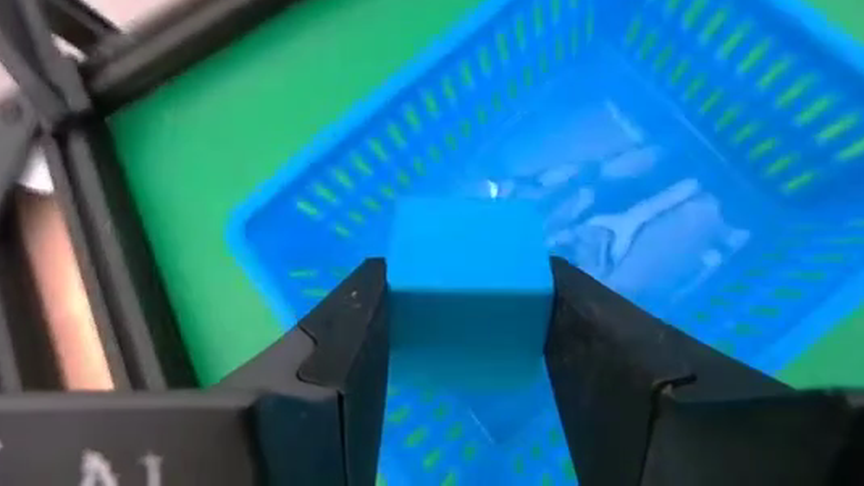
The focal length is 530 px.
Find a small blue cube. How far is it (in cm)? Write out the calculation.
Location: (469, 257)
Opposite edges: (469, 199), (469, 380)
Span in pixels = 380 − 199 = 181 px
Actual span ≈ 3.5 cm
Distance = focal length × actual span ÷ span in pixels = 530 × 3.5 ÷ 181 = 10.2 cm
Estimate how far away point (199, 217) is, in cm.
23.1
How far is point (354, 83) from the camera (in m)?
0.227
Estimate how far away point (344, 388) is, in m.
0.060
